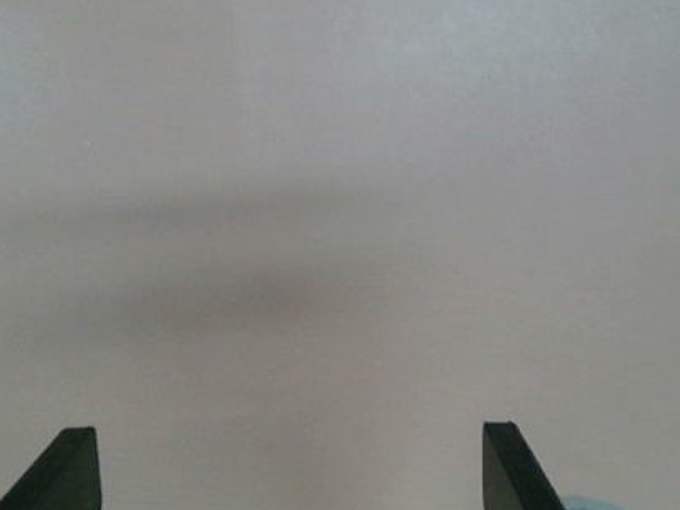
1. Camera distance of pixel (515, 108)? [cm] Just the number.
59.7
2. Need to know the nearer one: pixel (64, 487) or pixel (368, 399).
pixel (64, 487)
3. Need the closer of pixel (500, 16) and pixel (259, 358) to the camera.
pixel (500, 16)
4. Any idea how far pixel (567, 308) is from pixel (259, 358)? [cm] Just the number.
30.9
